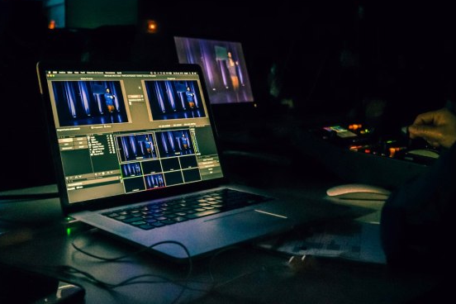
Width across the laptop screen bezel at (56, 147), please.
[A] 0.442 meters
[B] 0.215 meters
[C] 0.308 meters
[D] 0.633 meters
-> C
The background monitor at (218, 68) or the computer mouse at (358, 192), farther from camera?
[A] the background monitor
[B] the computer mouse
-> A
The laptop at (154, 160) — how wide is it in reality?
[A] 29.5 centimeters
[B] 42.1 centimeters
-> A
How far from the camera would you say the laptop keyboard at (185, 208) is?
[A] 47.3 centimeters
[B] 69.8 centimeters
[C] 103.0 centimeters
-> C
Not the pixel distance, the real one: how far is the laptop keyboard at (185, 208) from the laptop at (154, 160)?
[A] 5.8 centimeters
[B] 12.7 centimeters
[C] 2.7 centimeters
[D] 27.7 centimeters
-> B
